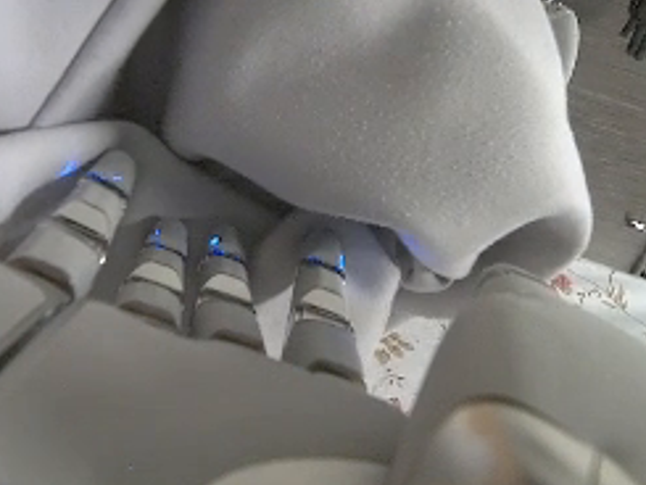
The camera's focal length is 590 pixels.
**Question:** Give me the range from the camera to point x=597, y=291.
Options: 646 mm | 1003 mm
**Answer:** 1003 mm

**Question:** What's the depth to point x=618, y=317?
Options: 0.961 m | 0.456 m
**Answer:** 0.961 m

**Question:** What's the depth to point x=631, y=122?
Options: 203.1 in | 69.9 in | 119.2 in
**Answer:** 69.9 in

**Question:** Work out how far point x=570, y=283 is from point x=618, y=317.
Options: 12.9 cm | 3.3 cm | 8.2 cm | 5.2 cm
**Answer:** 8.2 cm

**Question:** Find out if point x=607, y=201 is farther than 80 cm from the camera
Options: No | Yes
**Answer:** Yes

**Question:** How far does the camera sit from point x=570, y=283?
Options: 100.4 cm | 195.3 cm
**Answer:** 100.4 cm

